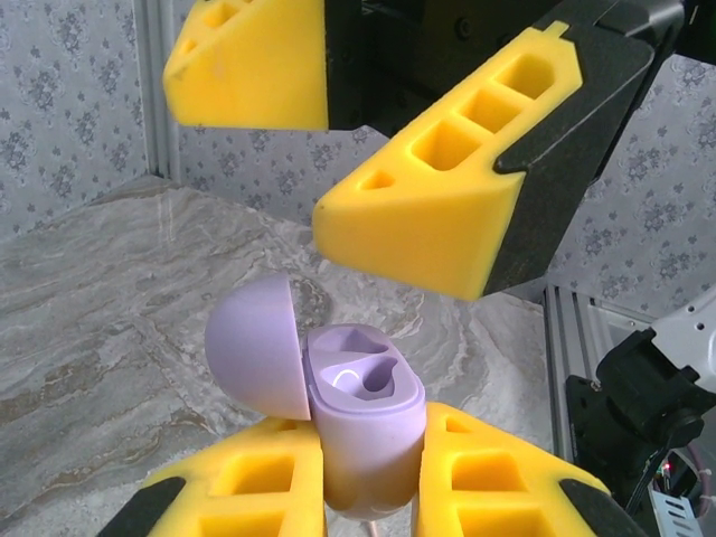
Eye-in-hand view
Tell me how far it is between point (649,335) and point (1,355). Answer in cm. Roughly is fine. That's roughly 62 centimeters.
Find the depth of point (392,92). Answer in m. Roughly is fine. The camera is 0.16 meters from point (392,92).
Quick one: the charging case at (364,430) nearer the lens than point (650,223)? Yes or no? yes
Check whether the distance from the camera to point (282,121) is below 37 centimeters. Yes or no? yes
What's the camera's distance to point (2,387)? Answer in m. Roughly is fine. About 0.40 meters.
